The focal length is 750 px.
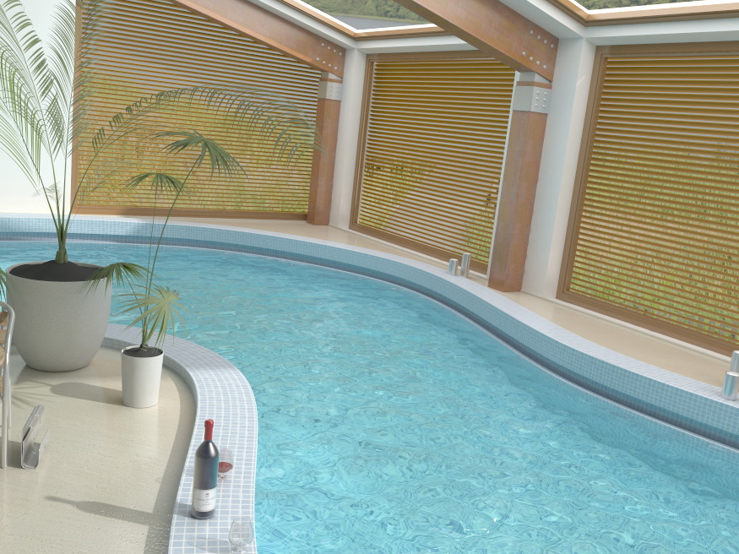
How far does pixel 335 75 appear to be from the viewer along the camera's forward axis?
12.9m

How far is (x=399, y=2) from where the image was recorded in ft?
25.6

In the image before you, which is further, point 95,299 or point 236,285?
point 236,285

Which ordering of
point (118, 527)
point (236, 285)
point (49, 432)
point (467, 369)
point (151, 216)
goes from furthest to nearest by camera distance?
point (151, 216)
point (236, 285)
point (467, 369)
point (49, 432)
point (118, 527)

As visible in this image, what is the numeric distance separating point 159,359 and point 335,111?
915 centimetres

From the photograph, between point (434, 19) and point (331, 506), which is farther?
point (434, 19)

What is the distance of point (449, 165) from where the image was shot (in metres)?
11.3

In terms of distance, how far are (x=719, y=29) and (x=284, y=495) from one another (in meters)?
5.96

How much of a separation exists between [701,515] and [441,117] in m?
8.06

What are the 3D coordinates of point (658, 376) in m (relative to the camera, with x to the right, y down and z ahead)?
(2.37, 0.81, 6.09)

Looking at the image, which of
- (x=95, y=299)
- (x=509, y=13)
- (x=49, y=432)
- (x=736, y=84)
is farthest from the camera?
(x=509, y=13)

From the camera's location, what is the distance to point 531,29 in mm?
8528

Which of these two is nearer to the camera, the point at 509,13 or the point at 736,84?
the point at 736,84

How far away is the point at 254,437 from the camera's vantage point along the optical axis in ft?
13.5

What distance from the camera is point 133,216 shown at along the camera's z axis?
1190 centimetres

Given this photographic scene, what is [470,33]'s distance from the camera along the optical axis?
809cm

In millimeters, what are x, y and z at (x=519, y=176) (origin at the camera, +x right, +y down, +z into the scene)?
(1801, -1198, 8945)

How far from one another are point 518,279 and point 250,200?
35.6ft

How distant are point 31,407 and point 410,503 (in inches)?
89.5

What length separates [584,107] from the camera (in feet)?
28.6

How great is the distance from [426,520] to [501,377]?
9.22ft

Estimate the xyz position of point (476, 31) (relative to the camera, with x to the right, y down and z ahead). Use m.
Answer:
(1.17, -2.66, 8.13)

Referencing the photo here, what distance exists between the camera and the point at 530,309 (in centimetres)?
842
